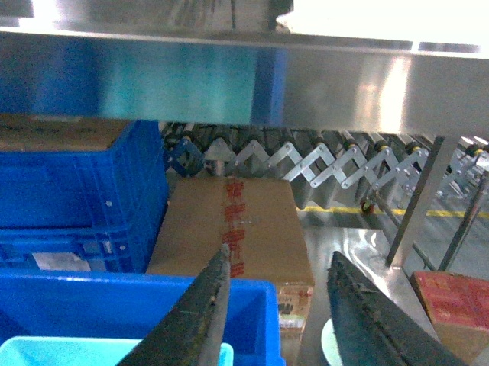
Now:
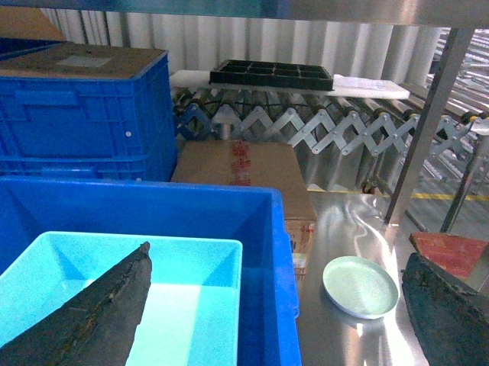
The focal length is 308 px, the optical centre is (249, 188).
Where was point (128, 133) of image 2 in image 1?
[109, 203]
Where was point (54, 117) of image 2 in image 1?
[25, 190]
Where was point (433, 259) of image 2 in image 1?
[436, 304]
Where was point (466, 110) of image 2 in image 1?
[472, 143]
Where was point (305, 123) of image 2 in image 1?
[303, 157]
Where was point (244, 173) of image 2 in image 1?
[238, 221]
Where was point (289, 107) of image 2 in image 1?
[286, 140]
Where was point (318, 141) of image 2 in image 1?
[316, 175]
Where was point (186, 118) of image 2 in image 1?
[177, 152]
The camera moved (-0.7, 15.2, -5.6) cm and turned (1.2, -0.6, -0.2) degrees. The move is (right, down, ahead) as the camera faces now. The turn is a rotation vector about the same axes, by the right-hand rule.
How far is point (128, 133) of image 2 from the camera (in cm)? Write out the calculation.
In image 1: (109, 203)
Lens distortion: small
Corrected for the turn = (109, 203) rotated by (-1.2, 0.6, 0.2) degrees = (113, 209)
Disparity in y = 209 − 133 = 76 px
Pixels from centre = 209 − 188 = 21 px
Depth = (focal length × move down − pixels from centre × move ahead) ÷ disparity = (308 × 15.2 − 21 × (-5.6)) ÷ 76 = (4681.6 − (-117.6)) ÷ 76 = 4799.2 ÷ 76 = 63.1 cm
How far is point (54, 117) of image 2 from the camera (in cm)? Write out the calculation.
In image 1: (25, 190)
Lens distortion: small
Corrected for the turn = (25, 190) rotated by (-1.2, 0.6, 0.2) degrees = (30, 196)
Disparity in y = 196 − 117 = 79 px
Pixels from centre = 196 − 188 = 8 px
Depth = (focal length × move down − pixels from centre × move ahead) ÷ disparity = (308 × 15.2 − 8 × (-5.6)) ÷ 79 = (4681.6 − (-44.8)) ÷ 79 = 4726.4 ÷ 79 = 59.8 cm
